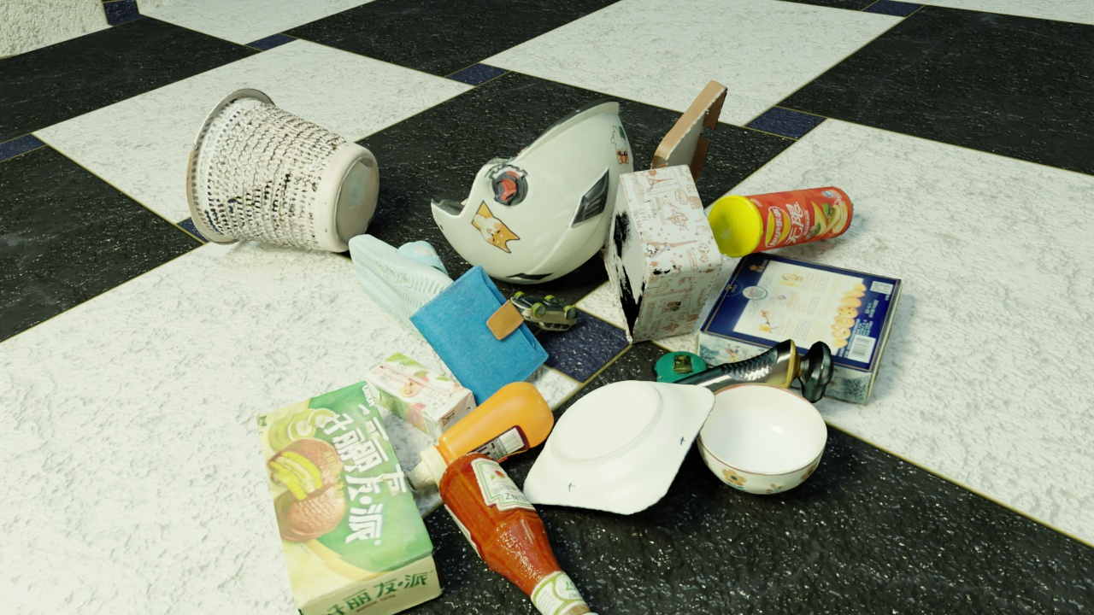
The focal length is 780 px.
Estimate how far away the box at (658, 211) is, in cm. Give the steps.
Edge pixels: (698, 95), (691, 333)
True size: about 26.8 cm
Size in pixels = sqrt((698 - 691)^2 + (333 - 95)^2) = 238 px
Depth = focal length * true size / size in pixels = 780 * 26.8 / 238 = 87.8 cm
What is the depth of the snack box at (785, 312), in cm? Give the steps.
Edge pixels: (714, 303), (884, 349)
True size: about 19.5 cm
Size in pixels = sqrt((884 - 714)^2 + (349 - 303)^2) = 176 px
Depth = focal length * true size / size in pixels = 780 * 19.5 / 176 = 86.4 cm
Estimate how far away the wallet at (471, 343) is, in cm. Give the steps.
Edge pixels: (450, 284), (525, 380)
True size: about 13.1 cm
Size in pixels = sqrt((525 - 450)^2 + (380 - 284)^2) = 122 px
Depth = focal length * true size / size in pixels = 780 * 13.1 / 122 = 83.8 cm
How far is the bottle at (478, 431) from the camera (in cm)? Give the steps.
Edge pixels: (413, 487), (545, 400)
True size: about 15.3 cm
Size in pixels = sqrt((545 - 413)^2 + (487 - 400)^2) = 158 px
Depth = focal length * true size / size in pixels = 780 * 15.3 / 158 = 75.5 cm
